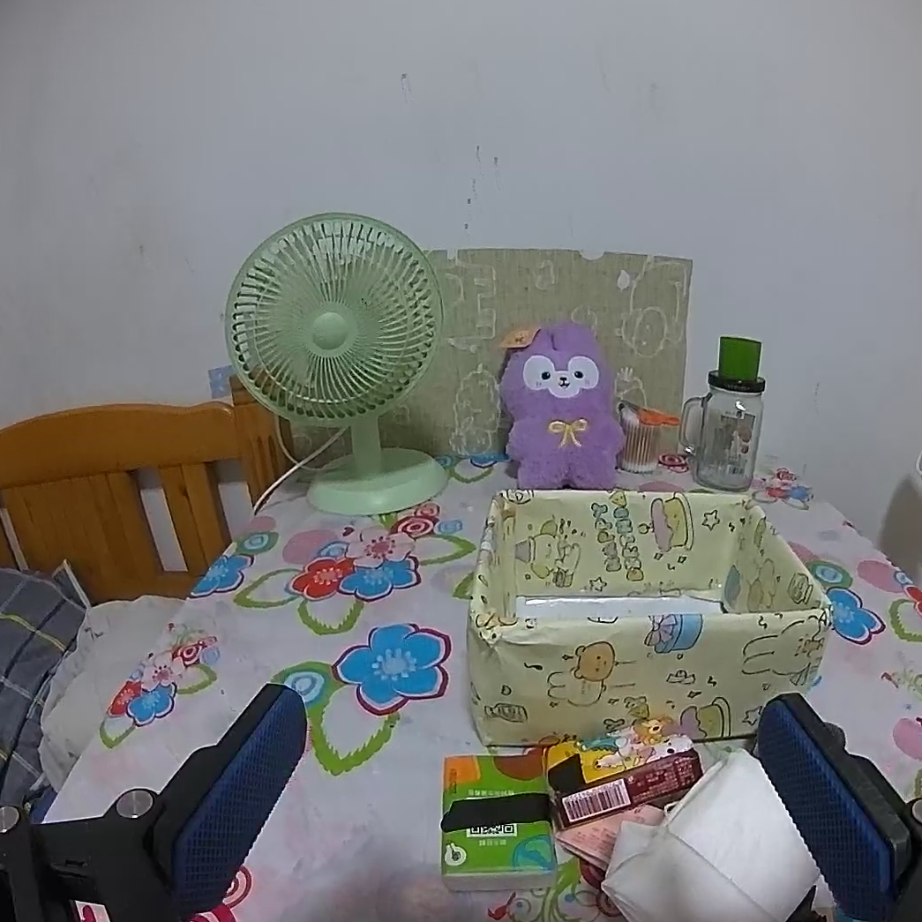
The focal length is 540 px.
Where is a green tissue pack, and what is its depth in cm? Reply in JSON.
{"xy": [496, 821], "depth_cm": 23.3}
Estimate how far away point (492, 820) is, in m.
0.233
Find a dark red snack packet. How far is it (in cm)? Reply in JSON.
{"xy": [625, 785], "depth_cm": 23.4}
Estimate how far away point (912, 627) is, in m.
0.388
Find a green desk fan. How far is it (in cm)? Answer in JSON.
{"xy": [340, 359], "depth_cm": 46.7}
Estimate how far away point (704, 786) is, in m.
0.205
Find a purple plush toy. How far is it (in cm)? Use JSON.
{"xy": [563, 410], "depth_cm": 61.5}
